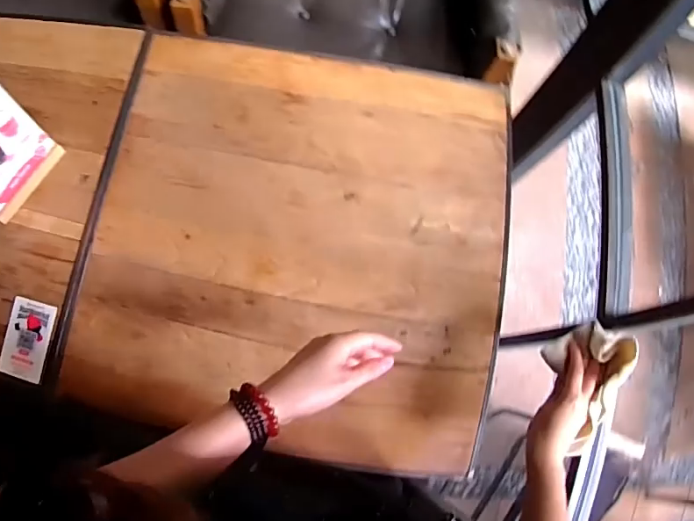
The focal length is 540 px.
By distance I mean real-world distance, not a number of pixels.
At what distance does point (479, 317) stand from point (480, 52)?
1.793ft

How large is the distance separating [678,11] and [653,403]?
167.1cm

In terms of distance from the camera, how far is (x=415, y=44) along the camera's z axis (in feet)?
3.729

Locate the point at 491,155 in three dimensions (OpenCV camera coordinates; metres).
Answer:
(0.240, -0.157, 0.849)

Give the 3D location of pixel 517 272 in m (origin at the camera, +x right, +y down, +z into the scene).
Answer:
(0.560, 0.059, 1.707)

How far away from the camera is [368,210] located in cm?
79.2

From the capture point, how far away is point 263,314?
0.741 meters

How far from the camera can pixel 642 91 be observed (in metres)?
1.994

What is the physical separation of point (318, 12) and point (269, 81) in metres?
0.424

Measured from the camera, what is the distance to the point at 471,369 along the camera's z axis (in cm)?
78.0

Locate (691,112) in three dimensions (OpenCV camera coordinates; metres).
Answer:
(1.577, -0.514, 1.983)

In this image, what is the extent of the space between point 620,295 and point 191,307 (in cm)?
58.5

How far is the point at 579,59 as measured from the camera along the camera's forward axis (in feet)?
2.576

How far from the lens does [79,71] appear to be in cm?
75.8

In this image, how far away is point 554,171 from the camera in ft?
5.816

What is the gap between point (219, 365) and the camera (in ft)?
2.333

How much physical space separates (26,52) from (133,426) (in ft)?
2.131
